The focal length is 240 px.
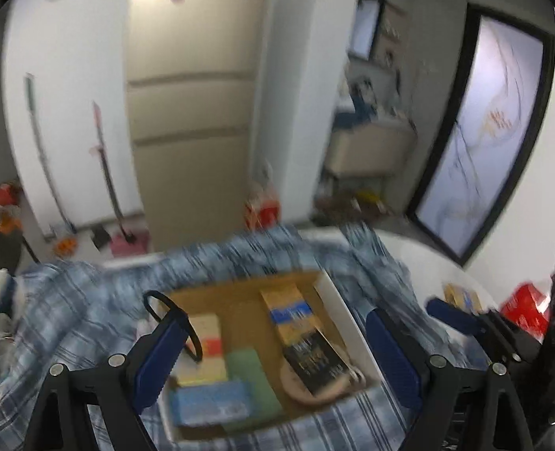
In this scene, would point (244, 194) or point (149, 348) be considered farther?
point (244, 194)

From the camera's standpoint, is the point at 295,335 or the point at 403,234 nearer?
the point at 295,335

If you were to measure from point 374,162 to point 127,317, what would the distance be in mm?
1672

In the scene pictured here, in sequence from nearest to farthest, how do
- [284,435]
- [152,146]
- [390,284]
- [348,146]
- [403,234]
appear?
[284,435], [390,284], [152,146], [348,146], [403,234]

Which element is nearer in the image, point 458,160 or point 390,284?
point 390,284

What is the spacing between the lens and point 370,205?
6.862 ft

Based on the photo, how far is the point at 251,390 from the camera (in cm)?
22.5

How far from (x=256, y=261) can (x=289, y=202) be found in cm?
116.9

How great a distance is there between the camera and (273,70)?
122.0 centimetres

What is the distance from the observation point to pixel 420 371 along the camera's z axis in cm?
5.8

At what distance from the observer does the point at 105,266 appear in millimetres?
326

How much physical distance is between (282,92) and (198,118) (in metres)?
0.556

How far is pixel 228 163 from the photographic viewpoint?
1.066 m

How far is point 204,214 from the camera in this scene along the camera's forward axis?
118.7 centimetres

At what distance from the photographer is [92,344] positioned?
20.8 cm

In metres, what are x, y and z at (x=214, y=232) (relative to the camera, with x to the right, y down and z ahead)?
(-0.340, 0.037, 1.289)

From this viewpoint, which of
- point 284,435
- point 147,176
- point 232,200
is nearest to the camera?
point 284,435

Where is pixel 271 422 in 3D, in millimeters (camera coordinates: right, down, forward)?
(-6, 212, 198)

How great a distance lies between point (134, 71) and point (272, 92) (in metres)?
0.842

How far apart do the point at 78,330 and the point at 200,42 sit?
36.97 inches

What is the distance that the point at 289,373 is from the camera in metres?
0.238

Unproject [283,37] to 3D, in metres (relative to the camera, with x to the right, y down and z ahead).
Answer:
(0.034, -1.050, 1.049)

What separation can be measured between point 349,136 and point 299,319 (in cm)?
127.6
